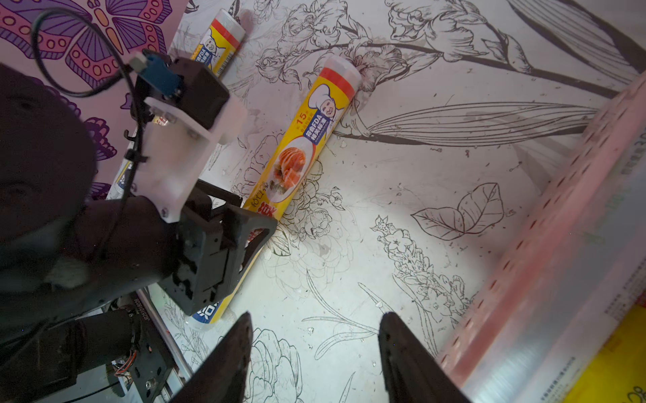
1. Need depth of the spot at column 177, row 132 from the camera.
Roughly 13.1 cm.
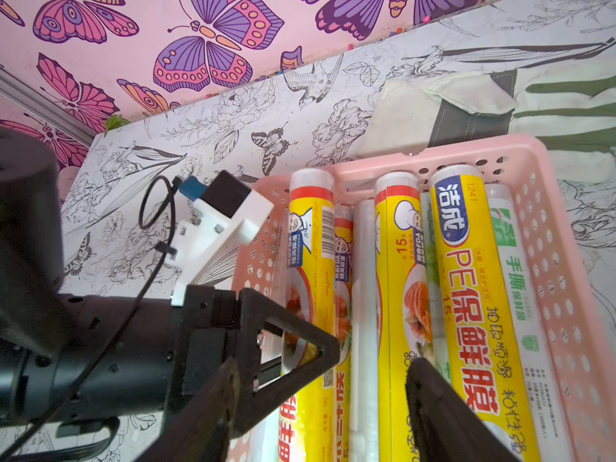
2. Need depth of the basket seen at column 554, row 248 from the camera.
Roughly 16.3 cm.
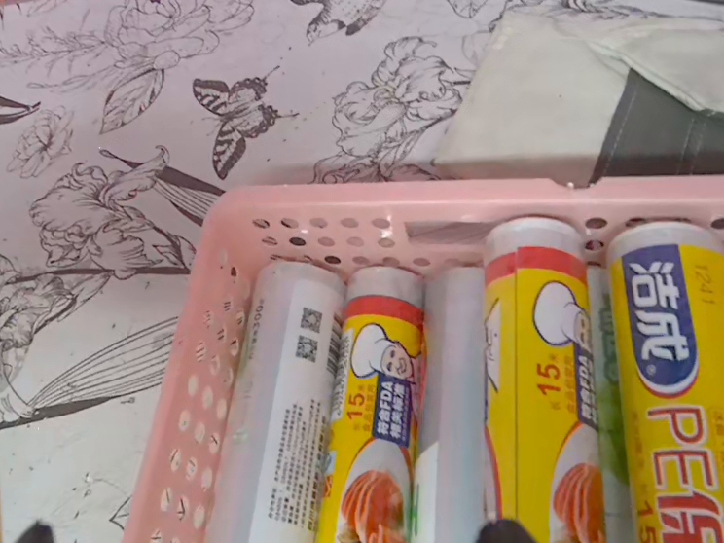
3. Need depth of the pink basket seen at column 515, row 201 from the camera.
Roughly 28.5 cm.
